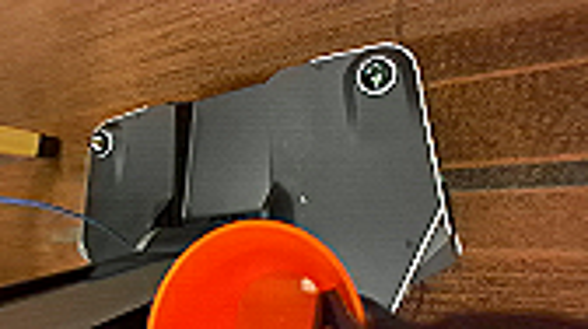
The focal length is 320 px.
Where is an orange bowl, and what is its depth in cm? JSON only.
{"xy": [250, 281], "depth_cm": 17.2}
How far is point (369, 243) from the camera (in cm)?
40.2
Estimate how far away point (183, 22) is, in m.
0.95
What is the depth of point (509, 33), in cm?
63.0
